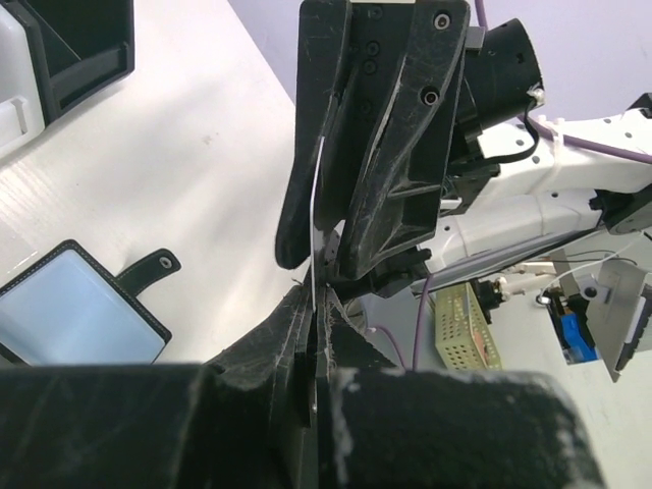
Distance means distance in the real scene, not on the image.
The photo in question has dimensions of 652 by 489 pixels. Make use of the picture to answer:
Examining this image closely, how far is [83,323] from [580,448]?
11.49 inches

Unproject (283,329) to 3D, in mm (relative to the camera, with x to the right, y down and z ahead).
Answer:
(-11, 20, 97)

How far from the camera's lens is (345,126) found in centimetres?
16.5

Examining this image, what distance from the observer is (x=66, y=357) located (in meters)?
0.242

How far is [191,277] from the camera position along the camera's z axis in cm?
35.9

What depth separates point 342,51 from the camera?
163 millimetres

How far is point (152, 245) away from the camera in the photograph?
13.23 inches

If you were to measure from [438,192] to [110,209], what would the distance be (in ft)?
0.851

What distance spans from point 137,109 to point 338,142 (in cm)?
29.7

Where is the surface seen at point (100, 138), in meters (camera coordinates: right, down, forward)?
(-0.192, -0.092, 0.329)

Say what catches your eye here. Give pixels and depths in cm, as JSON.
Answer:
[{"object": "thin pale card", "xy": [313, 214], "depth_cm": 13.7}]

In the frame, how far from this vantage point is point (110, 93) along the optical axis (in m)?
0.355

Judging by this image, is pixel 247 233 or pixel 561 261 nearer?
pixel 247 233

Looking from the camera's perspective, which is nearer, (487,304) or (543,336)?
(487,304)

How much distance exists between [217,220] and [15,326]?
0.705 ft

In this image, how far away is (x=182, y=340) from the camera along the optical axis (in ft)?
1.076

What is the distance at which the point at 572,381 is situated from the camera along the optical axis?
2332mm

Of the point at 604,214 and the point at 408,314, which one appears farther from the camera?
the point at 408,314
